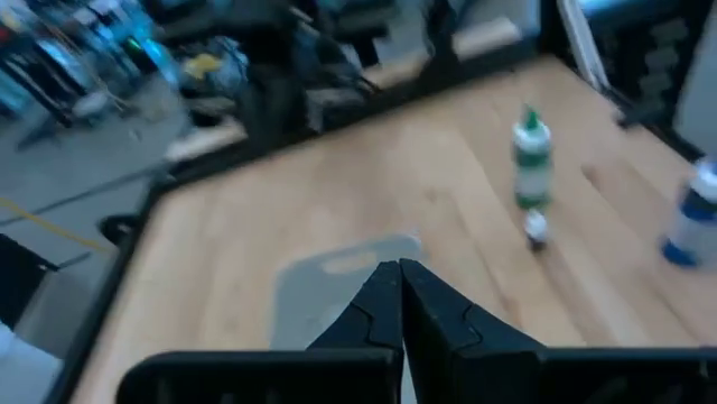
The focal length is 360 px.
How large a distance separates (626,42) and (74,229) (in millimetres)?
3112

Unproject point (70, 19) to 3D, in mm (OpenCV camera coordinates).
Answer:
(-2762, -1765, 3407)

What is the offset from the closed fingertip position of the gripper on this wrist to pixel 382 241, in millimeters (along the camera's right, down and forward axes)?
(14, 21, 298)

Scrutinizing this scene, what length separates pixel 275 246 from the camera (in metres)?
0.485

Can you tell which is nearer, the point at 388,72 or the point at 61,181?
the point at 388,72

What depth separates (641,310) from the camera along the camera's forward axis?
29.1cm

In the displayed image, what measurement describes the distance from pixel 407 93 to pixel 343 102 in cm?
27.6

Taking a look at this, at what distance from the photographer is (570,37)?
509 millimetres

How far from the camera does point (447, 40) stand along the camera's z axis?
55.6cm

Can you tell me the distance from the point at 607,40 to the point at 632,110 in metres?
0.205

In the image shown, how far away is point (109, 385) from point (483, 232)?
461 mm

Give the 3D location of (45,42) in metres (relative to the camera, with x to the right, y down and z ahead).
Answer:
(-2.905, -1.505, 3.305)

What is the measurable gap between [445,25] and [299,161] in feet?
1.010

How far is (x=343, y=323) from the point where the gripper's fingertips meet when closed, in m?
0.044

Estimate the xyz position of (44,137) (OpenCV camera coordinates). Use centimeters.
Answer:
(-337.2, -72.8, 381.7)

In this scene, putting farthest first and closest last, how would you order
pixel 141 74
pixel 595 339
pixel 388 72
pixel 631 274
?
pixel 141 74 → pixel 388 72 → pixel 631 274 → pixel 595 339

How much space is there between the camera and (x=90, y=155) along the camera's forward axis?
322.4cm

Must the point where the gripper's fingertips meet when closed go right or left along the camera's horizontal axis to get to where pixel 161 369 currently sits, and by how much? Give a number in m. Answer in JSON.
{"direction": "left", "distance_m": 0.030}

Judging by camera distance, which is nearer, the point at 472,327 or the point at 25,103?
the point at 472,327

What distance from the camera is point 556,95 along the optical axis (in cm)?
50.0

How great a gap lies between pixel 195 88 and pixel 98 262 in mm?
2353

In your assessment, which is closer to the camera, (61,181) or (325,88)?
(325,88)

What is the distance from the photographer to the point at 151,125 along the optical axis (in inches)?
128.40

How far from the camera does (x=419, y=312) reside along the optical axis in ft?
0.261

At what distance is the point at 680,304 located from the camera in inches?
11.19

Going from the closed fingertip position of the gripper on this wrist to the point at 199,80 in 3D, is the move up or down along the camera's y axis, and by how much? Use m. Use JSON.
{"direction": "up", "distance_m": 0.137}

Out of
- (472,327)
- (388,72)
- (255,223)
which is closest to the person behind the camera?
(472,327)
